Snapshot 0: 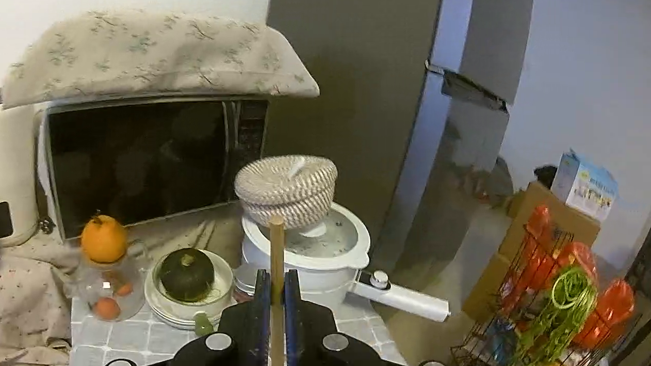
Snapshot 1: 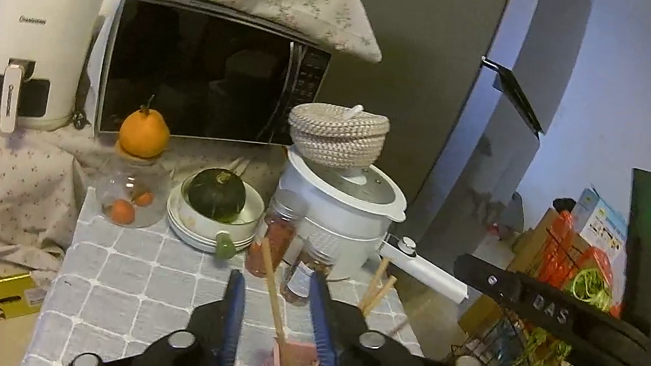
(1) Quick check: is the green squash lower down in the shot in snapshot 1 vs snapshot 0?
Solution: No
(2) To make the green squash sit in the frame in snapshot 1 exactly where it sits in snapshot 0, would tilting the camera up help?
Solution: Yes
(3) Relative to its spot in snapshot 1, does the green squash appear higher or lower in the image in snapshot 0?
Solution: Lower
